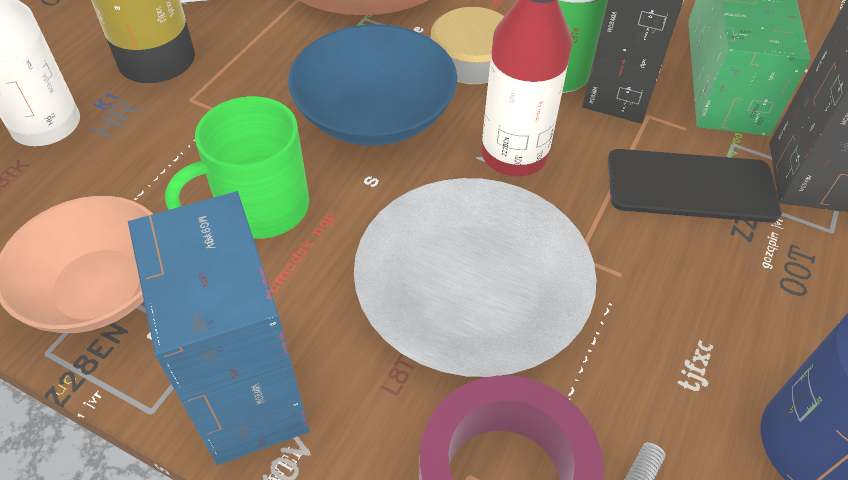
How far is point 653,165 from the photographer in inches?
25.71

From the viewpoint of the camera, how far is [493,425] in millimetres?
501

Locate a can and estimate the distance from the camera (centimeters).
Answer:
(468, 41), 71.3 centimeters

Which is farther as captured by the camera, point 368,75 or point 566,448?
point 368,75

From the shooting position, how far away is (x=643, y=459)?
0.479 metres

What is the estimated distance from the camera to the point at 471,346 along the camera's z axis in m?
0.539

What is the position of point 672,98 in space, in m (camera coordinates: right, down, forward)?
(0.241, -0.137, 0.719)

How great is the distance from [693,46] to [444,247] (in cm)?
36.1

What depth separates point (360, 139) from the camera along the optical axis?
62.6 centimetres

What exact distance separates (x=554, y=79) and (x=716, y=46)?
7.56 inches

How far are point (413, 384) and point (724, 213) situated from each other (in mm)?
302

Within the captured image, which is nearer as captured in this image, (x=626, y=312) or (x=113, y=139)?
(x=626, y=312)

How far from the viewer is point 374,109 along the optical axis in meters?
0.698

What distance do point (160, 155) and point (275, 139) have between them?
0.121m

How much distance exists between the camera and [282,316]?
1.846ft

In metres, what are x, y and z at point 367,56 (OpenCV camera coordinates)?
(-0.055, -0.178, 0.719)

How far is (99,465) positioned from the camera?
134.1 centimetres

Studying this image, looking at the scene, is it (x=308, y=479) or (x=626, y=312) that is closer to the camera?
(x=308, y=479)
